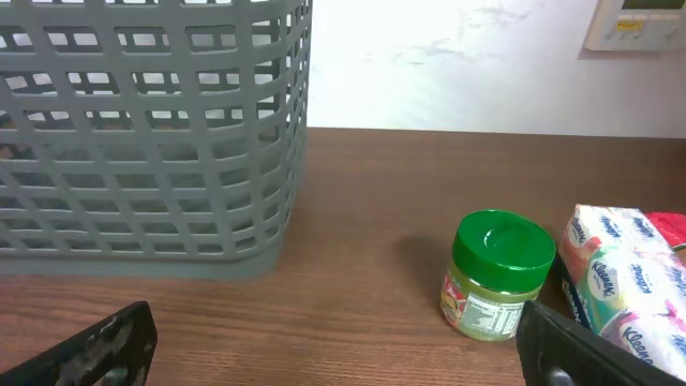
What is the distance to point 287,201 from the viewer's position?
31.6cm

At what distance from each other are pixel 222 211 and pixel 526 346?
219mm

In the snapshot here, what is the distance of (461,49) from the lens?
532 millimetres

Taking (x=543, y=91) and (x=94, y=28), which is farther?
(x=543, y=91)

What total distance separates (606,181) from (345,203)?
0.361m

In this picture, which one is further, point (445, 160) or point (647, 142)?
point (647, 142)

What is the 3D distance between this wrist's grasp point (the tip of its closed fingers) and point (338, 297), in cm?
21.3

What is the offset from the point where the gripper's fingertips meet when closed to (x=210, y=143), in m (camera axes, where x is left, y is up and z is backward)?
(0.082, 0.066, -0.125)

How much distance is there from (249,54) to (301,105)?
136 mm

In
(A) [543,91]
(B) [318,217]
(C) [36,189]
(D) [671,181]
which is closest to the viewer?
(C) [36,189]

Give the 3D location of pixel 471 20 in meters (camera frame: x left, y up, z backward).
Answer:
(-0.193, 0.251, -0.508)

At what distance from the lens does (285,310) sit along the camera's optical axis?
11.32 inches

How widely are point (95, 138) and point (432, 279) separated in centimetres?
28.2

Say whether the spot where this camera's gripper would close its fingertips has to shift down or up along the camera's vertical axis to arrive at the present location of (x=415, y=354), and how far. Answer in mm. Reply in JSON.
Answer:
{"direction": "down", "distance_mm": 86}

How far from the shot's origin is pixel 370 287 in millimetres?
309

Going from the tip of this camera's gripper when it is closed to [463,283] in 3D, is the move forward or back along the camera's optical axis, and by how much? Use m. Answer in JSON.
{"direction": "forward", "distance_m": 0.150}

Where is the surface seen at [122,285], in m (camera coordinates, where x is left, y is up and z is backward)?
(0.191, -0.083, -0.304)

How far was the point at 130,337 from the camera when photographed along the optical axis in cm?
8.0

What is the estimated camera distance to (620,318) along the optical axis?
21.9 centimetres

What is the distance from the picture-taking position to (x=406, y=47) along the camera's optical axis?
533mm

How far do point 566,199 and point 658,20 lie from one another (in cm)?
30.2

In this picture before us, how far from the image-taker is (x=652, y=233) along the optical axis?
265mm

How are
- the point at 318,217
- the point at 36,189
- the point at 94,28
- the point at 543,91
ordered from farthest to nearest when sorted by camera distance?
the point at 543,91
the point at 318,217
the point at 36,189
the point at 94,28

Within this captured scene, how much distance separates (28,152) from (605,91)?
28.44 inches

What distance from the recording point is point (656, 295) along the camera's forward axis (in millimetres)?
220

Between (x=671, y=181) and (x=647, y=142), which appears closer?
(x=671, y=181)

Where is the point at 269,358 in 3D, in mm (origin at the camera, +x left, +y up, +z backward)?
(51, -121, -252)
